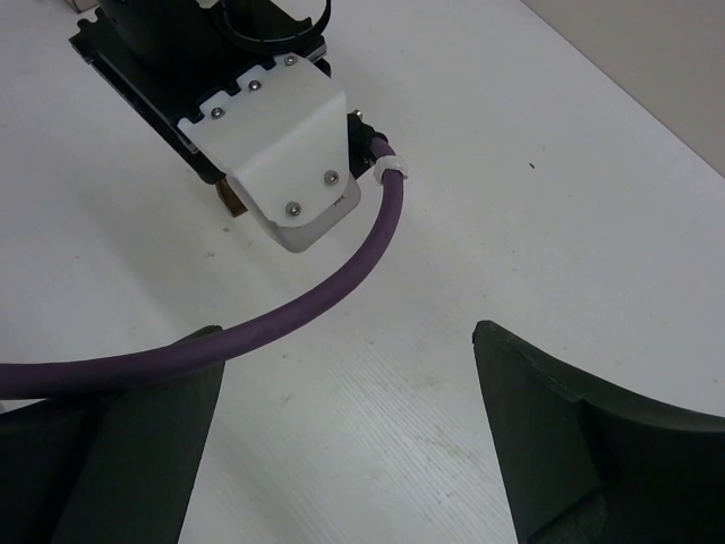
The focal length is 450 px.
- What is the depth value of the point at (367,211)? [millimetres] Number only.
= 425
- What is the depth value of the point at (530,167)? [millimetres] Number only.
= 477
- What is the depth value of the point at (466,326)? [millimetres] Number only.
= 398
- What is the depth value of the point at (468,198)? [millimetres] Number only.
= 448
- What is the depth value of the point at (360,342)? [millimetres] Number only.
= 377
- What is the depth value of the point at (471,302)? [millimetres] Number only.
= 408
